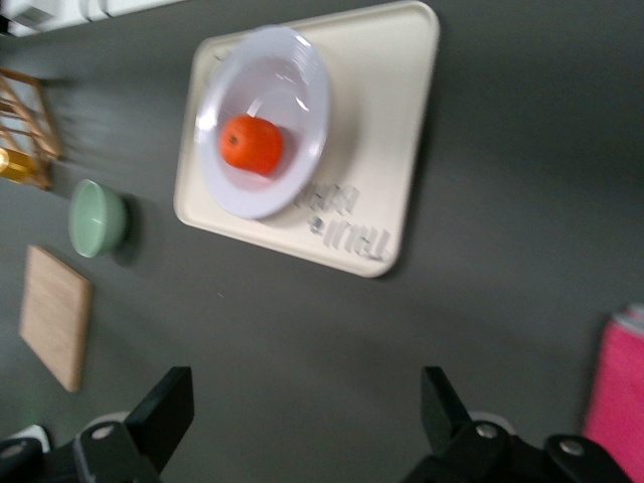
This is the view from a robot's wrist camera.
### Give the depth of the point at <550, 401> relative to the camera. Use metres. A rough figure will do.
0.30 m

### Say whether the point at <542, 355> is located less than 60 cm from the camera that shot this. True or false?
true

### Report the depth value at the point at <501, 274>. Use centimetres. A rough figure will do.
32 cm

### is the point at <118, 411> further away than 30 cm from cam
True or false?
true

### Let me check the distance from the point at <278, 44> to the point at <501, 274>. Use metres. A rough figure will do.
0.35 m

